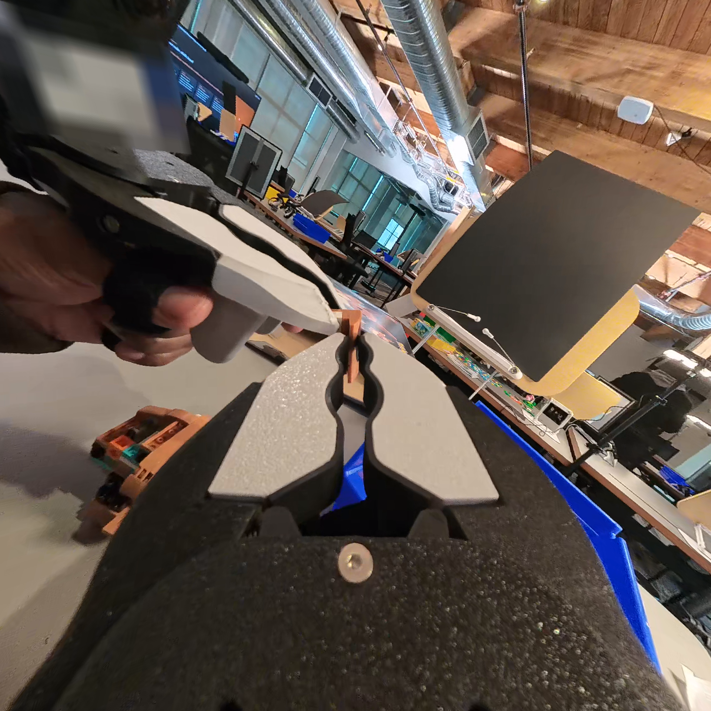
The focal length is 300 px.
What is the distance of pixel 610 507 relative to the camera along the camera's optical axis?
1386mm

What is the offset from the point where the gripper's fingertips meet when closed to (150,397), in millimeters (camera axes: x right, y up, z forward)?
(-176, -45, 114)

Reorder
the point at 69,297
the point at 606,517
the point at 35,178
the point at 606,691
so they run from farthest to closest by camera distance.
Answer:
the point at 606,517 → the point at 69,297 → the point at 35,178 → the point at 606,691

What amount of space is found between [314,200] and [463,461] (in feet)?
11.01

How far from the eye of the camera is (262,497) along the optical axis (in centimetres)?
6.3

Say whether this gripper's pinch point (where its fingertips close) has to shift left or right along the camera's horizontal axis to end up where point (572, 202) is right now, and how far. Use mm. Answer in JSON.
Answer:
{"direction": "right", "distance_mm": 421}

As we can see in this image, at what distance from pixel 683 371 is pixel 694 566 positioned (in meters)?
0.84

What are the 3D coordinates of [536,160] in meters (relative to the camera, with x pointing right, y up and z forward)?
(2.736, 2.954, 4.511)

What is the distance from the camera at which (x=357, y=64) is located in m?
4.62

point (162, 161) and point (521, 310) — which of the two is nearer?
point (162, 161)

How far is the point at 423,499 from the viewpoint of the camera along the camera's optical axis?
6.5cm

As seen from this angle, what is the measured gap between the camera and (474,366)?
205.4cm

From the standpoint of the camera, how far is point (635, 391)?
2.56m

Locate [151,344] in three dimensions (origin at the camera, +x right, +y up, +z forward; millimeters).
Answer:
(-109, 6, 160)

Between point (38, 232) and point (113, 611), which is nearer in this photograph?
point (113, 611)

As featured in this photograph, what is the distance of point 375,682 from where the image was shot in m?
0.04

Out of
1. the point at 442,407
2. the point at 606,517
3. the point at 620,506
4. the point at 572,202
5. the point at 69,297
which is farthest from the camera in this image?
the point at 620,506

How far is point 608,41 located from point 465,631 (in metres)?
4.29

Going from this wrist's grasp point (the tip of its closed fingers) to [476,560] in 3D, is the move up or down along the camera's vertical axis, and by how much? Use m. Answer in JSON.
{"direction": "down", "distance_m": 0.044}

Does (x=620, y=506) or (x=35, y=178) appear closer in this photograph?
(x=35, y=178)

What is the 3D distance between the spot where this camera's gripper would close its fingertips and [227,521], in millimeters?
98

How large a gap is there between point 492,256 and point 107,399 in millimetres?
624

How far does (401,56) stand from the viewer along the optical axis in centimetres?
455.6

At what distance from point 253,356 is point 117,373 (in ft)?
0.51

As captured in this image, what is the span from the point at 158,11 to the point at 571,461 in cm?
188.5

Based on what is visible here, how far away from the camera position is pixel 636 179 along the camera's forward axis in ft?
11.11

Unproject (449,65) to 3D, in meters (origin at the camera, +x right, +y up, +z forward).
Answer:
(0.946, 2.913, 2.995)
